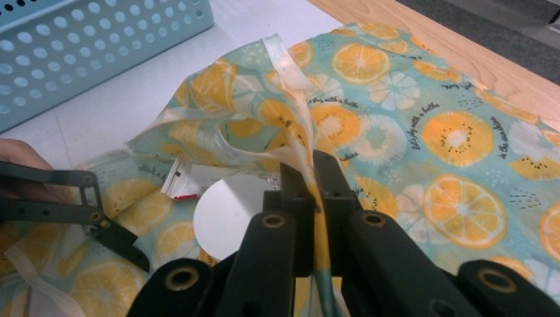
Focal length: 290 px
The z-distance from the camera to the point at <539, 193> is 193mm.
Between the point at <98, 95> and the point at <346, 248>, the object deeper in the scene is the point at <98, 95>.
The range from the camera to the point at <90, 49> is 271mm.
